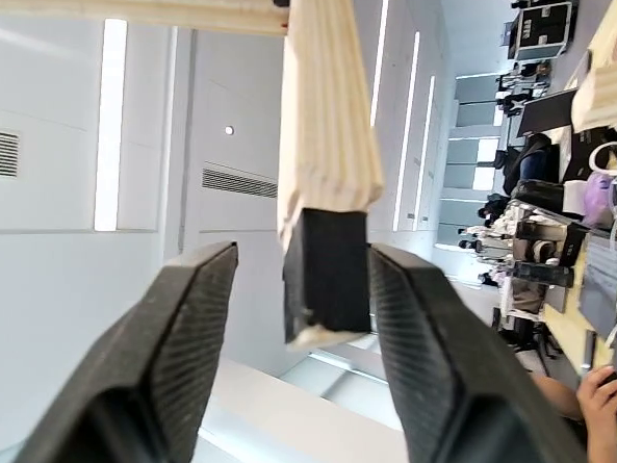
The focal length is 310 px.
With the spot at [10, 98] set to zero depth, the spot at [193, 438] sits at -105 cm.
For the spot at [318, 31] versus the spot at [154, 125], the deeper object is the spot at [154, 125].
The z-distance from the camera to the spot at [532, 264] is 114 cm.
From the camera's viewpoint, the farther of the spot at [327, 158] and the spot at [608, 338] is the spot at [608, 338].
